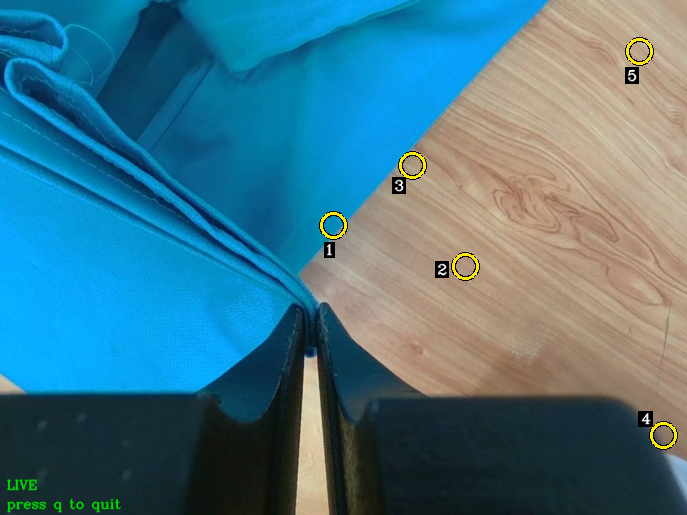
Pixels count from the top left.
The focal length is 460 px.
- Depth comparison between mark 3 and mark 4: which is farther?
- mark 4
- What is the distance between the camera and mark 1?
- 243 millimetres
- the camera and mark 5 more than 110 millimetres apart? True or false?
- true
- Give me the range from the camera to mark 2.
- 265 millimetres
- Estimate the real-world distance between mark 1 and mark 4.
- 256 millimetres
